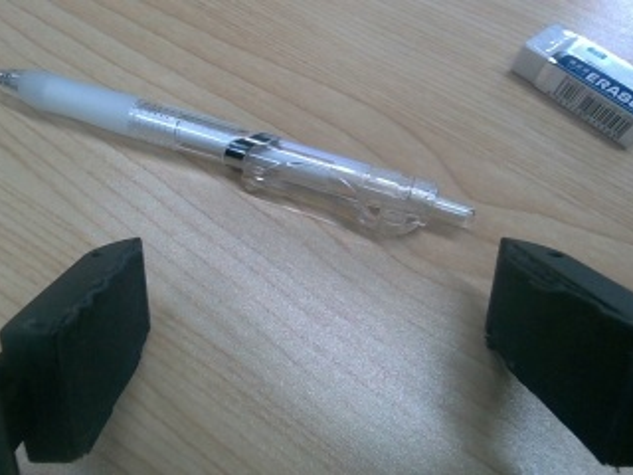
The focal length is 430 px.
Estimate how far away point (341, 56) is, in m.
0.147
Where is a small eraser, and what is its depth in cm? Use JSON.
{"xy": [608, 94], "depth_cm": 12.3}
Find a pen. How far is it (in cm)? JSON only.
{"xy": [380, 200], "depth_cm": 11.0}
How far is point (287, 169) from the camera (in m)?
0.114
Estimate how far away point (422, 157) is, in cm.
12.6
